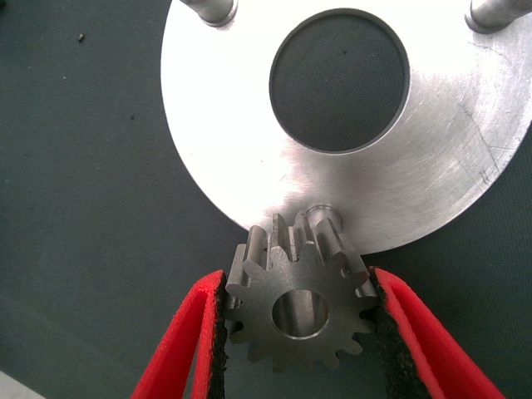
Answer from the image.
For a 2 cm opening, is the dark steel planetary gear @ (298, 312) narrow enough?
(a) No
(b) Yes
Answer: (a)
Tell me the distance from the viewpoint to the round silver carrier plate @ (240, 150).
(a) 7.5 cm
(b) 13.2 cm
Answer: (b)
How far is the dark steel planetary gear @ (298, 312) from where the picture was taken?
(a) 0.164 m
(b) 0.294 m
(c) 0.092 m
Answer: (c)
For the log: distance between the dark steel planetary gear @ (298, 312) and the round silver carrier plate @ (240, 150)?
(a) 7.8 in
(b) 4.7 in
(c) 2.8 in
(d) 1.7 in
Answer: (c)
